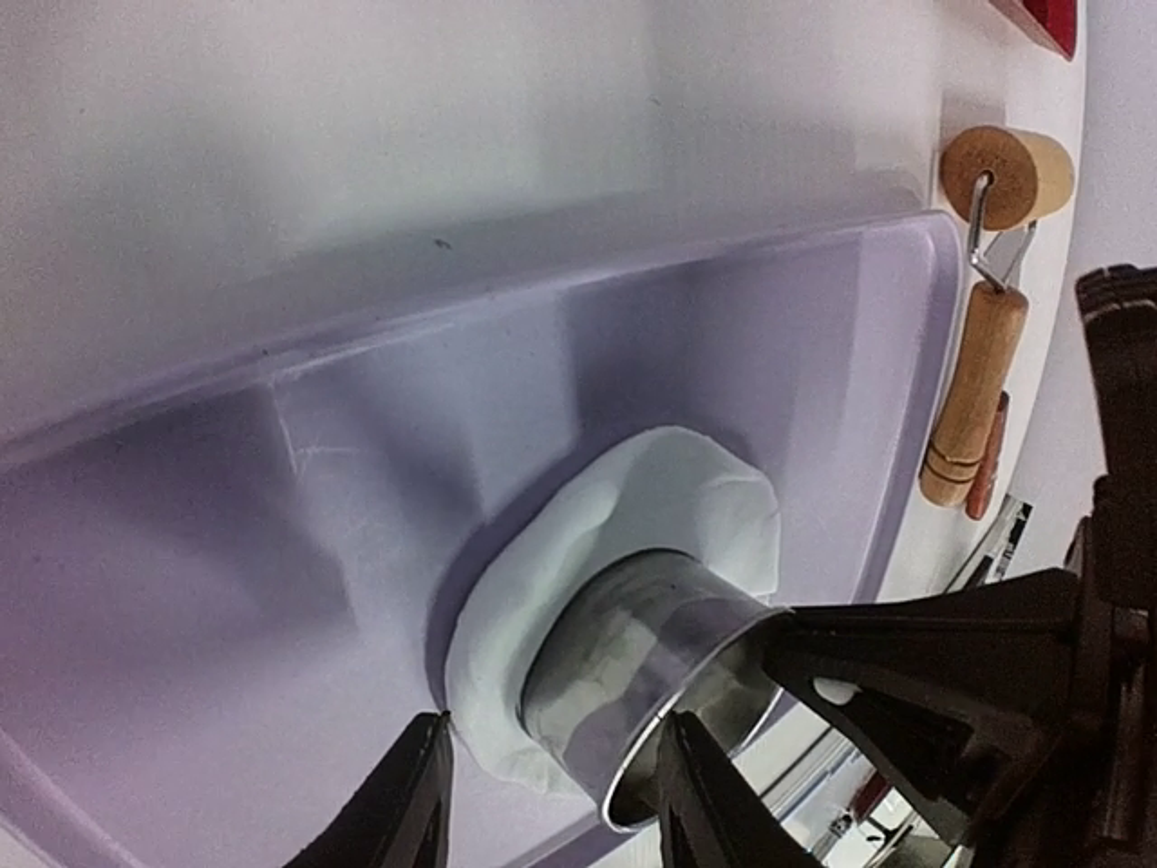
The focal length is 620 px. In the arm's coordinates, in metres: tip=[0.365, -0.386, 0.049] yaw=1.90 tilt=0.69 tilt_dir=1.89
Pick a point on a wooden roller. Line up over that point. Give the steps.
Wooden roller: at (1031, 167)
Spot straight below the gripper: (449, 616)
Offset right in the image ≈ 0.202 m
Offset up in the image ≈ 0.098 m
Image right, in the arm's axes = (cos(yaw), sin(yaw)) = (cos(1.90), sin(1.90)) = (-0.323, 0.946)
Image up, in the arm's axes = (-sin(yaw), cos(yaw)) = (-0.946, -0.323)
Move = offset right × image right + offset up × image up = 0.202 × (-0.323, 0.946) + 0.098 × (-0.946, -0.323) = (-0.158, 0.159) m
New position = tip + move = (0.365, -0.386) + (-0.158, 0.159) = (0.207, -0.227) m
Length of the move = √((-0.158)² + 0.159²) = 0.224 m
Lined up before moving (within 0.02 m)? 0.224 ≥ 0.02, so no
